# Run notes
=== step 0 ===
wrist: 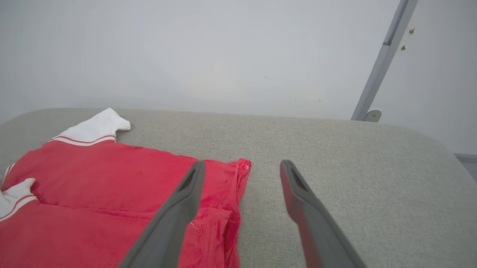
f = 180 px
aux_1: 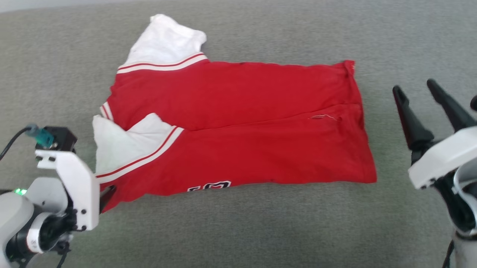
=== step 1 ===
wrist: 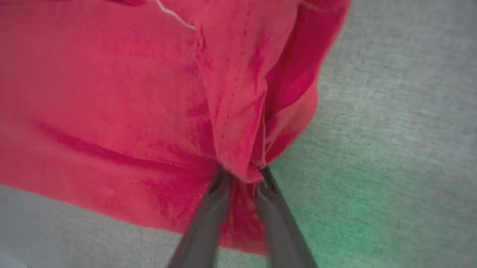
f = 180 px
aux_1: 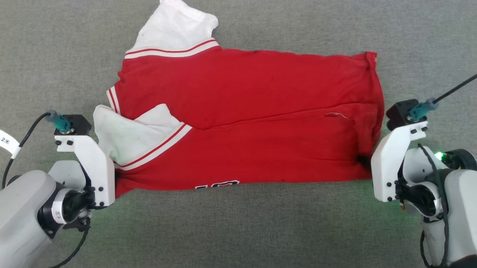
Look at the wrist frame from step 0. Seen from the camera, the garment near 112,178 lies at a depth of 27.5 centimetres.
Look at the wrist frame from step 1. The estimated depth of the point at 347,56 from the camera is 7.3 centimetres.
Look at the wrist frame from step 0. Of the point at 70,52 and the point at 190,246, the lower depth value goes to the point at 190,246.
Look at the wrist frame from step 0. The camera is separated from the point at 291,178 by 9.0 centimetres.
